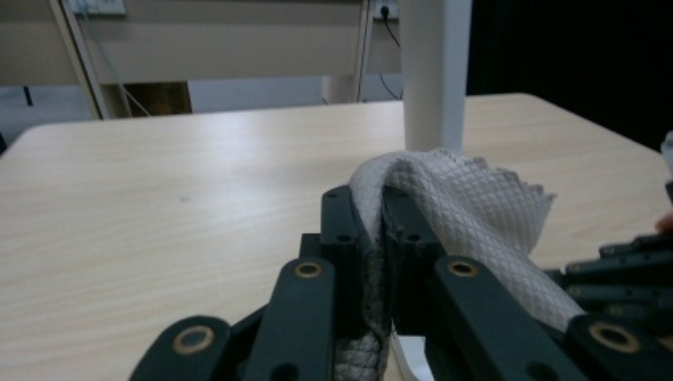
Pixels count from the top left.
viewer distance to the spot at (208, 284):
249 millimeters.
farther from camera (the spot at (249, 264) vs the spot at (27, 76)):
The spot at (27, 76).
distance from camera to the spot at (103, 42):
1349 millimeters.
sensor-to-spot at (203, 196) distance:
335 millimeters.
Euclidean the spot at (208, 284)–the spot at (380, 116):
366 millimeters.
